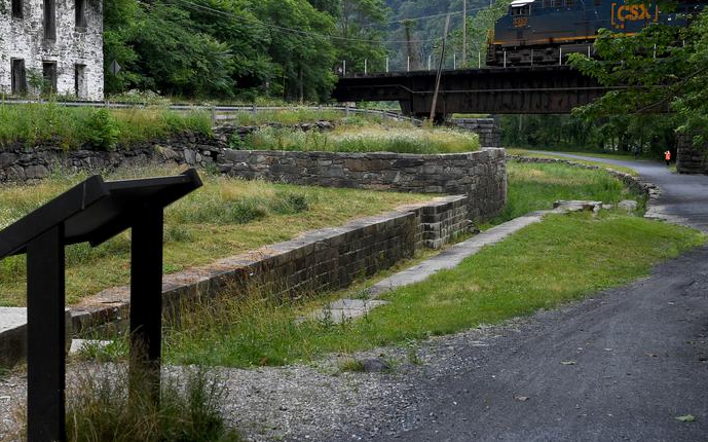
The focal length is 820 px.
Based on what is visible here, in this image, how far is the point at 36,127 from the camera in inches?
721

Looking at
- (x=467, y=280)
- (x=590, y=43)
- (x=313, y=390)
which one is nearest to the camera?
(x=313, y=390)

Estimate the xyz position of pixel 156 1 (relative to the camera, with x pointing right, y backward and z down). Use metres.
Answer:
(-10.63, -44.31, -11.83)

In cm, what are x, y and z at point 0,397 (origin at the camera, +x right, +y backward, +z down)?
(-224, -527, 111)

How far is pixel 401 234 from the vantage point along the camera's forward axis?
15618 millimetres

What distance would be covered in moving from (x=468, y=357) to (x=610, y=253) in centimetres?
930

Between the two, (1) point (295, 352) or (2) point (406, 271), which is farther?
(2) point (406, 271)

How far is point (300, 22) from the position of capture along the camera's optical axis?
48600 mm

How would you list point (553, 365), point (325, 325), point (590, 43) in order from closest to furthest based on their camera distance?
1. point (553, 365)
2. point (325, 325)
3. point (590, 43)

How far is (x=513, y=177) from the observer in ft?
120

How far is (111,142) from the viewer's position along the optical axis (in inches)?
794

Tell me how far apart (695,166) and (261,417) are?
41.8m

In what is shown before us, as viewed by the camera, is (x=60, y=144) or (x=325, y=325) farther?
(x=60, y=144)

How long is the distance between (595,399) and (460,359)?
1467 mm

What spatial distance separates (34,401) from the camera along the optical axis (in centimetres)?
418

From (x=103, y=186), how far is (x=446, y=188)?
16747mm

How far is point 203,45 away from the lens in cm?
4003

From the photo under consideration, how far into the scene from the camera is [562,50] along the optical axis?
42335 mm

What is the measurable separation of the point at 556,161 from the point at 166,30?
25.7 metres

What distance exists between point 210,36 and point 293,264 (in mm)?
33293

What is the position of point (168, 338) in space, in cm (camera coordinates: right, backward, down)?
(-171, -761, 108)

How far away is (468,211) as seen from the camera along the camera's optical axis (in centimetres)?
2065

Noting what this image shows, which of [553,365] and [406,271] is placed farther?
[406,271]
